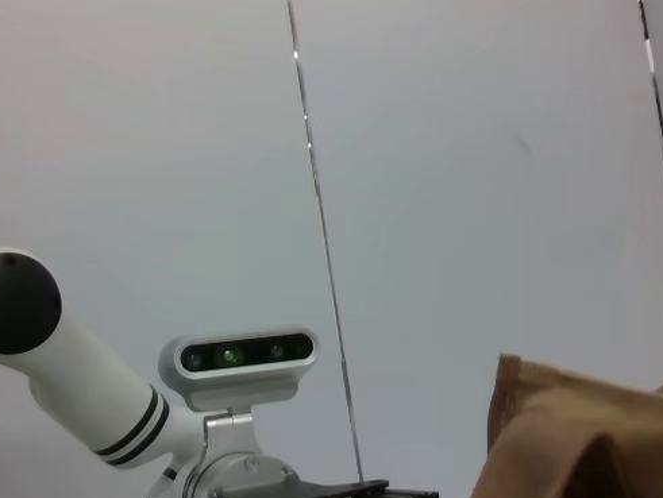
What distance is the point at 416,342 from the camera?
2.829 feet

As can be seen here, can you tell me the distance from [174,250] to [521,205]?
37.4 centimetres

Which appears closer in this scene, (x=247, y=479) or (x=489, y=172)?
(x=247, y=479)

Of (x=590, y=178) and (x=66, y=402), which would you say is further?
(x=590, y=178)

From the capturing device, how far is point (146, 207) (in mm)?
821

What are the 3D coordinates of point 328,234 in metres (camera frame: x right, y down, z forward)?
(-0.003, -0.016, 0.853)

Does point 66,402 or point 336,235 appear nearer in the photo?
point 66,402

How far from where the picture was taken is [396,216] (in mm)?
867

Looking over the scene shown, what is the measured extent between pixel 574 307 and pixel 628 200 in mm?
134

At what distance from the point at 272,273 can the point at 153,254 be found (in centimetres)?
12.0

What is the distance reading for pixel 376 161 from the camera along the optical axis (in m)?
0.867

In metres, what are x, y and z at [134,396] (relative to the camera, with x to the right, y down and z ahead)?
(-0.126, 0.094, 0.521)

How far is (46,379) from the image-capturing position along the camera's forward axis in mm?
486

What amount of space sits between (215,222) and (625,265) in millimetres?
452

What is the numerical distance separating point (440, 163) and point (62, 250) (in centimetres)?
39.8

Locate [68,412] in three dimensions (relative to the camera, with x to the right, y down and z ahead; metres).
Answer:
(-0.162, 0.101, 0.502)

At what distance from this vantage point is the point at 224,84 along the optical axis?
84.4 centimetres

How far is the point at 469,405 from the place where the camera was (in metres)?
0.868

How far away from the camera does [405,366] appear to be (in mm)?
858

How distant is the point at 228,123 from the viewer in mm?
842

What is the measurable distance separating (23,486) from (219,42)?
477 millimetres
